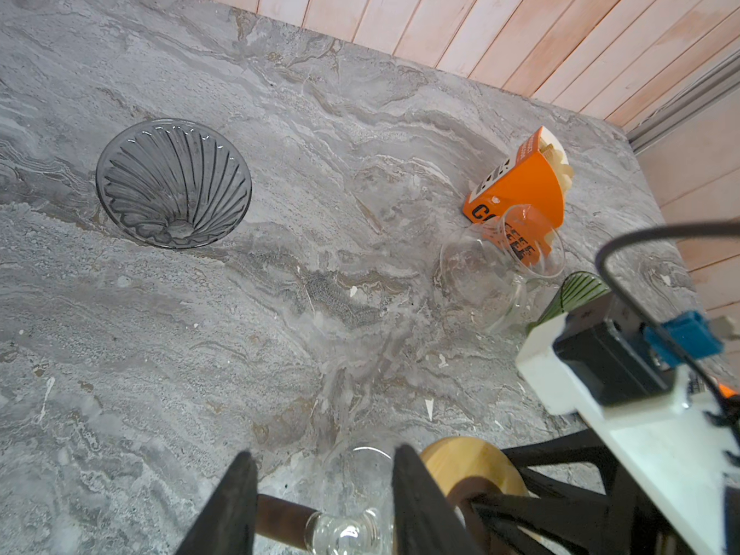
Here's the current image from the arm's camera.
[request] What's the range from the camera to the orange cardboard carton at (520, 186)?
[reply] ~42.6 centimeters.
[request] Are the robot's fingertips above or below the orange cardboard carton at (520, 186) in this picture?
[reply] Below.
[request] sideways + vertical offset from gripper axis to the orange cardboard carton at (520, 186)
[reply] Right: 23.1 centimeters and down: 3.5 centimeters.
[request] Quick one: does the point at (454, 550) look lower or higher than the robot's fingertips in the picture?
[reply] Lower.
